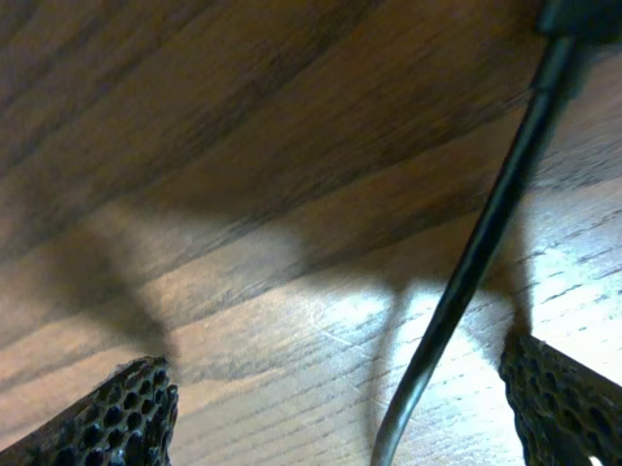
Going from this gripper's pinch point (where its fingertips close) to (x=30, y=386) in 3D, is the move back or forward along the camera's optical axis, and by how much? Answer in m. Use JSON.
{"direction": "forward", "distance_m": 0.019}

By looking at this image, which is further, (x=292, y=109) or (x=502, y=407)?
(x=502, y=407)

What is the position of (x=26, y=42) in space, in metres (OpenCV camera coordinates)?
(-0.047, -0.032, 0.070)

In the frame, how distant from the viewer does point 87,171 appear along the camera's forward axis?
0.265 ft

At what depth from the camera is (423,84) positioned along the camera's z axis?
0.221ft

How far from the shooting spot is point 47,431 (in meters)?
0.069

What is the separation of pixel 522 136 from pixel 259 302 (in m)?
0.061

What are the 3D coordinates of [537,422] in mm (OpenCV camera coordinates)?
(47, 39, 85)

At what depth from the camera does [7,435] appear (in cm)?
12.5

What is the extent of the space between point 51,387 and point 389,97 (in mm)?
113

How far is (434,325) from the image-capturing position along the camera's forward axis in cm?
8.7

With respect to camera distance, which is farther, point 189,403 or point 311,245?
point 189,403

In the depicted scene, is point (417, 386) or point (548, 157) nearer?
point (548, 157)

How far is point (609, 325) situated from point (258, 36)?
0.091 metres

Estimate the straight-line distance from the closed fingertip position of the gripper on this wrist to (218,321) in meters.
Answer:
0.028

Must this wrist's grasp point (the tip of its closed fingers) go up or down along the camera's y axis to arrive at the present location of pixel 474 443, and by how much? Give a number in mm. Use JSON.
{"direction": "down", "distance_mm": 22}

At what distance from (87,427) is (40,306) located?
39 mm

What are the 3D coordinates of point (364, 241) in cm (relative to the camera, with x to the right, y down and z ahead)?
(1.1, 0.2, 8.3)

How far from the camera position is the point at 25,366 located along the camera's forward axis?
0.360ft

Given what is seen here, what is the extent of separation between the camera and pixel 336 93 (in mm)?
69

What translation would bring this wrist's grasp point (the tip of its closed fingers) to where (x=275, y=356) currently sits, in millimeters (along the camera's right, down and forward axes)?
(-11, -5, 5)

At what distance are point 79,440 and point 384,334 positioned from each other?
61mm

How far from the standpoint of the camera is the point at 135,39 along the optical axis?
68mm

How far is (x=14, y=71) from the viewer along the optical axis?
73 mm
